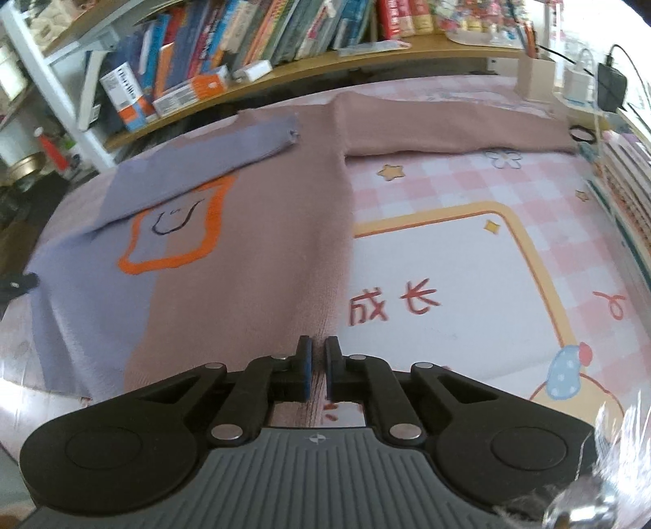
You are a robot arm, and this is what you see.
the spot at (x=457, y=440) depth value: 50 mm
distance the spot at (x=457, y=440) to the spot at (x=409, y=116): 348 mm
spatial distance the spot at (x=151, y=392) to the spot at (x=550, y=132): 424 mm
